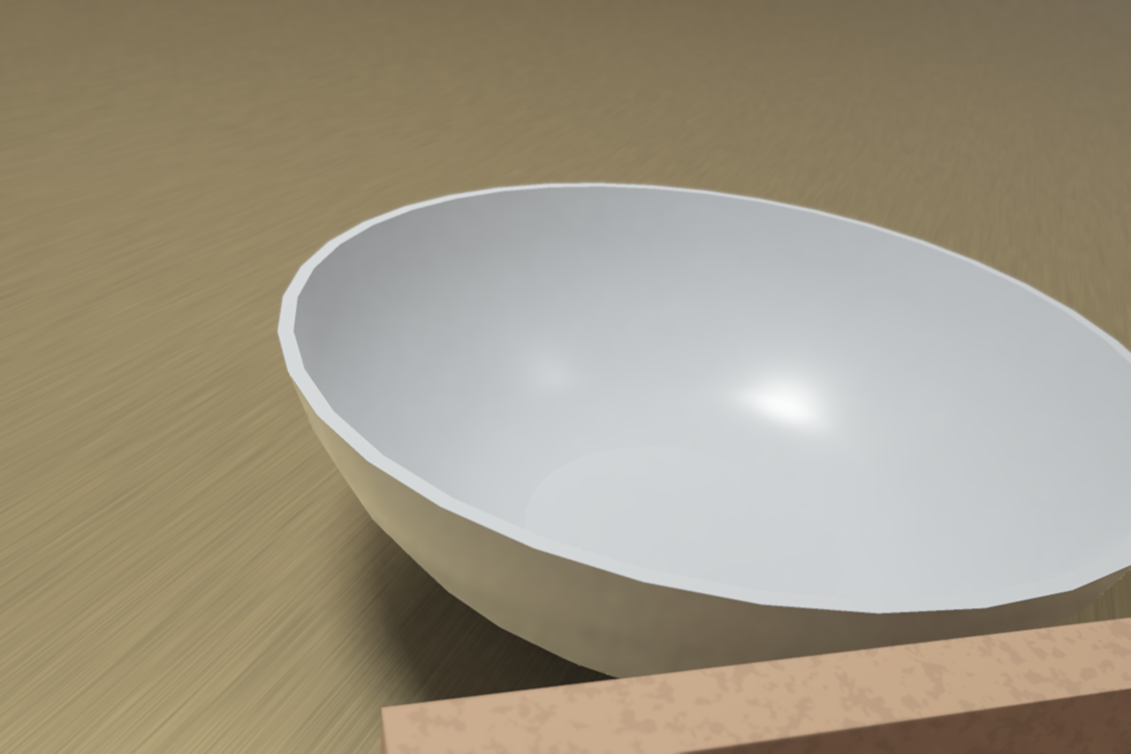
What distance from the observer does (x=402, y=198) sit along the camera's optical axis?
0.468 meters

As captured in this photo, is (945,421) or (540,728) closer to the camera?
(540,728)

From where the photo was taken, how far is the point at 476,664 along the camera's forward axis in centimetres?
21.3

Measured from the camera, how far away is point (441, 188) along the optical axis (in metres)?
0.486

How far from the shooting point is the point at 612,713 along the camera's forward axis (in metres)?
0.106

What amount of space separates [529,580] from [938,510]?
5.54 inches

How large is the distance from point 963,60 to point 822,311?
0.813 meters

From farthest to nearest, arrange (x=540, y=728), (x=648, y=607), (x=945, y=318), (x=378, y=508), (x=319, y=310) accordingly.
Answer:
(x=945, y=318) > (x=319, y=310) > (x=378, y=508) > (x=648, y=607) > (x=540, y=728)

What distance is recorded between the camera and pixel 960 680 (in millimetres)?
116

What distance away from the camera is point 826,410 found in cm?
29.2

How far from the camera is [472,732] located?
102 millimetres

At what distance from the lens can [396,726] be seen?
4.00 inches

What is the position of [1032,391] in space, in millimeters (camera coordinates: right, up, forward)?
(117, -4, 254)

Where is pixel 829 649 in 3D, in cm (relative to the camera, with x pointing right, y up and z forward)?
(3.9, -4.1, 15.0)

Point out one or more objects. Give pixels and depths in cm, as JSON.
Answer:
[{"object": "bowl", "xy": [713, 424], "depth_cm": 29.9}]

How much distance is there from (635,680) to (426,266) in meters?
0.182

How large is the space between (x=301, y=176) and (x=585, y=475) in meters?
0.275

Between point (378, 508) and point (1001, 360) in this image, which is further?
point (1001, 360)
